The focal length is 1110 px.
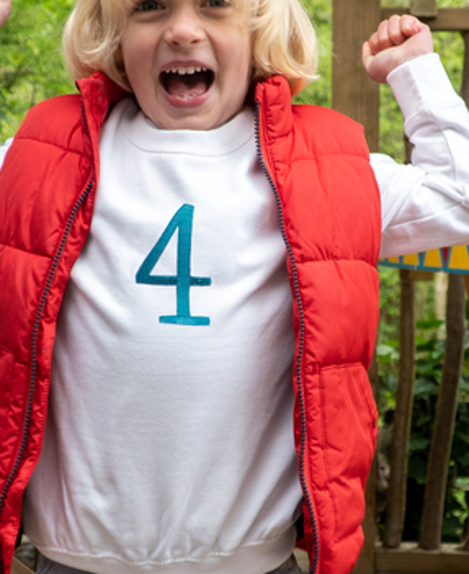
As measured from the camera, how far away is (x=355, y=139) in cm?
127

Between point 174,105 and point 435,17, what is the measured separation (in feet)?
5.12

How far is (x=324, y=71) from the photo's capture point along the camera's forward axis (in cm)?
786

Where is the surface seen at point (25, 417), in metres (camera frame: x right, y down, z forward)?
(-0.22, 0.14, 1.15)

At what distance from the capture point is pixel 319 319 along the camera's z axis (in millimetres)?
1150

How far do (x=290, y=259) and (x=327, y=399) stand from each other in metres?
0.15

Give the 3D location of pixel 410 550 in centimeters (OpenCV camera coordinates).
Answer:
(45, 67, 283)

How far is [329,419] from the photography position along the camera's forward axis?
1.16 metres

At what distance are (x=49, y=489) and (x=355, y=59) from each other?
1692 millimetres

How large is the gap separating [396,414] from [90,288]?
179 cm

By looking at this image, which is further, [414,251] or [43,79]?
[43,79]

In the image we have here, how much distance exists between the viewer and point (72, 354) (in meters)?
1.18

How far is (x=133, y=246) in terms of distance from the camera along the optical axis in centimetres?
117

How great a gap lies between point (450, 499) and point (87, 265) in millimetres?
2244

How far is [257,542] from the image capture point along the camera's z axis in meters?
1.17

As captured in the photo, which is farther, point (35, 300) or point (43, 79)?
point (43, 79)

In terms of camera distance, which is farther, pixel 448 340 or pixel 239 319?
pixel 448 340

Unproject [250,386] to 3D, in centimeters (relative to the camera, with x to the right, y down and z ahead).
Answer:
(2, 11, 117)

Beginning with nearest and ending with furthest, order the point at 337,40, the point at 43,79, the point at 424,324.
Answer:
the point at 337,40
the point at 424,324
the point at 43,79

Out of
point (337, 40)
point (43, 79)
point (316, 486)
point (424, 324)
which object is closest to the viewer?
point (316, 486)

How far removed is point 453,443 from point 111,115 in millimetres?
2092

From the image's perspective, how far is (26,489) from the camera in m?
1.22

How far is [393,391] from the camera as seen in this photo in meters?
3.18
